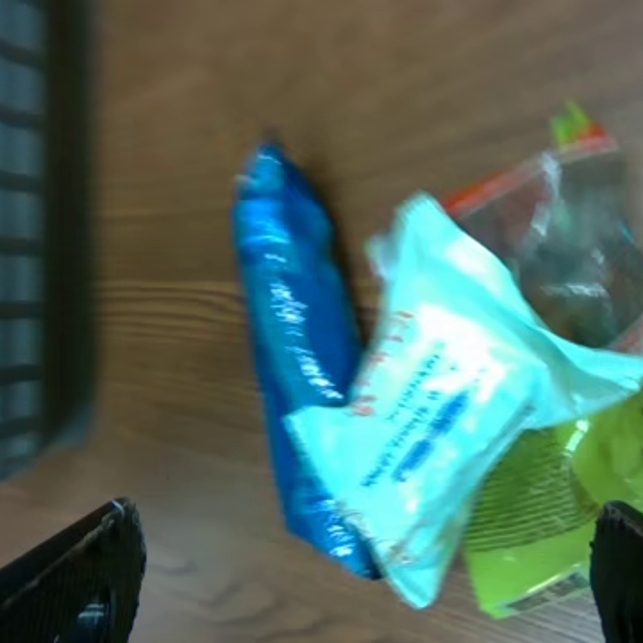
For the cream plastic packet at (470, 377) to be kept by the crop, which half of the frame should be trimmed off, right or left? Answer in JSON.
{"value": "left"}
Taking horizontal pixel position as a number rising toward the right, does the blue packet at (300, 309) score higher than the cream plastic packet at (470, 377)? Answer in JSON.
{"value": "no"}
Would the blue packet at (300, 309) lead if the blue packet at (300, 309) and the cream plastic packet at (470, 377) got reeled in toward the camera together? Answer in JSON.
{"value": "no"}
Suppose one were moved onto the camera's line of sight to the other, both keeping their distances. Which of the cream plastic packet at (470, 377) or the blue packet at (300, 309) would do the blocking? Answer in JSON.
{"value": "the cream plastic packet"}
